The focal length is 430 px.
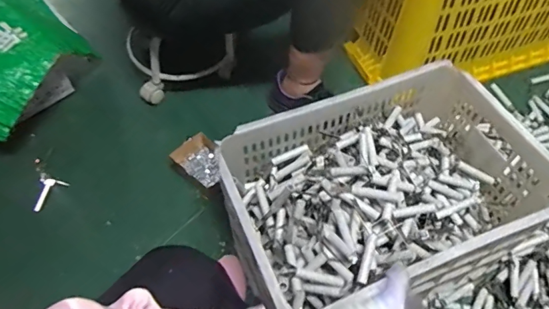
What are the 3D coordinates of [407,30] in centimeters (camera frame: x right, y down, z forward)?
(33.3, -31.1, 108.2)

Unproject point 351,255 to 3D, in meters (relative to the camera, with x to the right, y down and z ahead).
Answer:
(0.117, 0.153, 0.656)

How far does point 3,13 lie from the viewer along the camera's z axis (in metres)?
1.120

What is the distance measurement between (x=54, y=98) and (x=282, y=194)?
779mm

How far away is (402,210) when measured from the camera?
722mm

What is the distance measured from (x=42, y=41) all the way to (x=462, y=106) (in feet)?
3.277

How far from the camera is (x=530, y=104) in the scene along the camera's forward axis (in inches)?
45.84

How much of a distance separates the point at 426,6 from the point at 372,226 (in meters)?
0.598

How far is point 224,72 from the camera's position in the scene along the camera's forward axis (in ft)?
4.028

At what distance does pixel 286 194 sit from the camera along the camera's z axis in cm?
76.6

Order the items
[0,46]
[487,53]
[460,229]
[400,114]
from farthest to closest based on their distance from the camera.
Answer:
1. [487,53]
2. [0,46]
3. [400,114]
4. [460,229]

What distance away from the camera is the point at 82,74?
4.177 feet

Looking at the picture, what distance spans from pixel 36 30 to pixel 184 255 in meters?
0.944

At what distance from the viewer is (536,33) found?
1204 mm

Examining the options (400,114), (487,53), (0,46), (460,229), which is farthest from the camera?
(487,53)

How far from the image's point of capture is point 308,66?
102.8 cm

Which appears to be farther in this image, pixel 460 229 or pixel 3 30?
pixel 3 30

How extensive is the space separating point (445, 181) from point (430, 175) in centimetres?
3.0

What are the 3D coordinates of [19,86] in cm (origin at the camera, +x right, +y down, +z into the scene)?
(-59.3, -15.7, 100.5)

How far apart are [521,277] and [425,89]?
42.2 cm

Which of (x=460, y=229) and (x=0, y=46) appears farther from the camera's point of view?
(x=0, y=46)

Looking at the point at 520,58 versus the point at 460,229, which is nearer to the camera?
the point at 460,229

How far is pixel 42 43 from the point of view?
3.459ft
